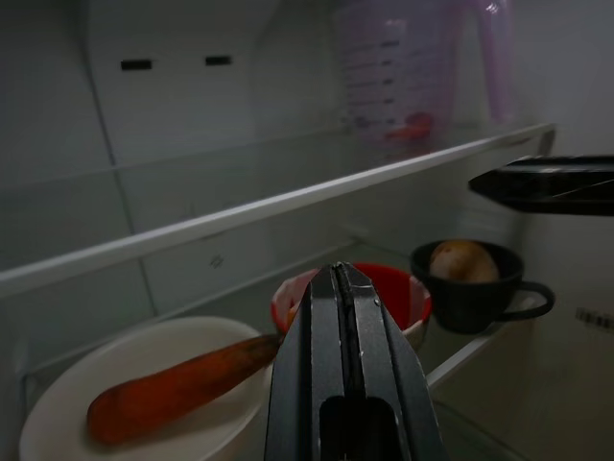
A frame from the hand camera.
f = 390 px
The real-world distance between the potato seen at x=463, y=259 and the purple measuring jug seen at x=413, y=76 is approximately 17cm.
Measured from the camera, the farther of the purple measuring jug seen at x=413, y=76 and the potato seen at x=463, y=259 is the potato.
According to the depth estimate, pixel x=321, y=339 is 8cm from the camera.
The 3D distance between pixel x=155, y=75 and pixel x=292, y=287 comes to 26cm.
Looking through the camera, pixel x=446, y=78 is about 30cm away.
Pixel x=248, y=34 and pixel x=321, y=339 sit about 44cm from each other.
